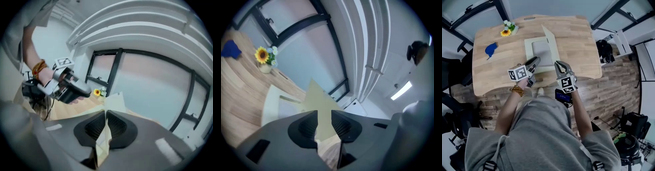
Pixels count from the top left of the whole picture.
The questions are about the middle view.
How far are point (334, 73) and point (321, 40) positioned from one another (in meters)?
0.828

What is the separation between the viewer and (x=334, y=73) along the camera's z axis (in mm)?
1302

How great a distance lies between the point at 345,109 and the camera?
1.984 metres

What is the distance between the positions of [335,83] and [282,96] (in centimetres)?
145.4

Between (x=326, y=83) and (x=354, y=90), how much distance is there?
4.221ft

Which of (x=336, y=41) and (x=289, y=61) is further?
(x=336, y=41)

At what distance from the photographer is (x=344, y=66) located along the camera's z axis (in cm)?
126.2

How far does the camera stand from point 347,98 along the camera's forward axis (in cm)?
214.8

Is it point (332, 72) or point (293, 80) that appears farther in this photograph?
point (332, 72)

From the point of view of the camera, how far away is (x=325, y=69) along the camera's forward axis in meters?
1.089

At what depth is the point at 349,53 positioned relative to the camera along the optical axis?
2.667 ft

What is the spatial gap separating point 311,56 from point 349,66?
88.9 cm

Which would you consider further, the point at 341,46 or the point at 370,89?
the point at 370,89

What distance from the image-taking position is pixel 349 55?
0.839m

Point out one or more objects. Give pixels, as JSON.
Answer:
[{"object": "lid", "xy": [318, 97]}]

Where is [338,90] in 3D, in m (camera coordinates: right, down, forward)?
(0.421, 0.202, 1.846)

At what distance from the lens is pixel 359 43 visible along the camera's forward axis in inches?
25.49

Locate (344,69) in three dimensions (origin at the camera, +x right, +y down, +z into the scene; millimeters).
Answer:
(518, -453, 1343)
